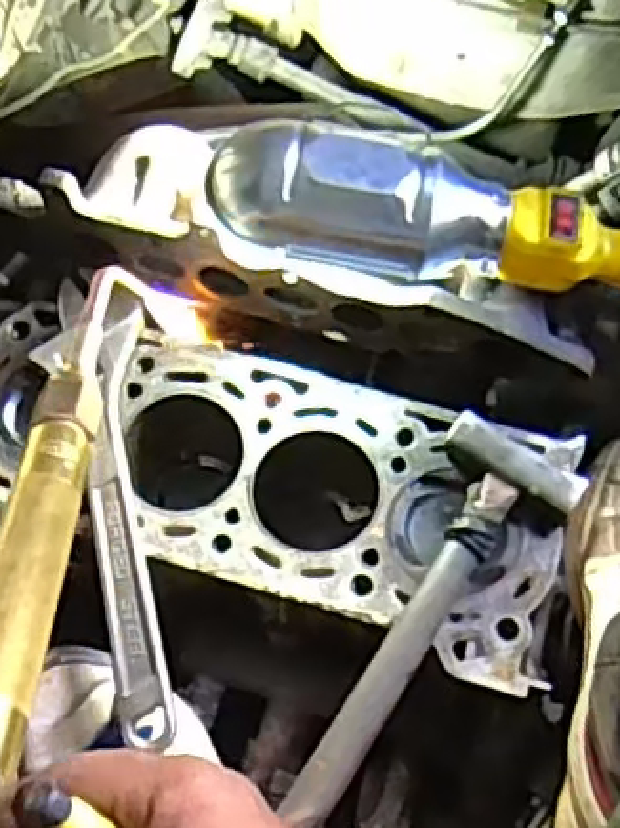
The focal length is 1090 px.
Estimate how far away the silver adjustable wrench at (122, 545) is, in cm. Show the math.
Opposite edges: (113, 266), (143, 748)
True span across the view ≈ 27.9 cm
Apparent span = √((143 − 113)² + (748 − 266)²) = 483 px
Distance = focal length × true span / apparent span = 1090 × 27.9 / 483 = 63.0 cm
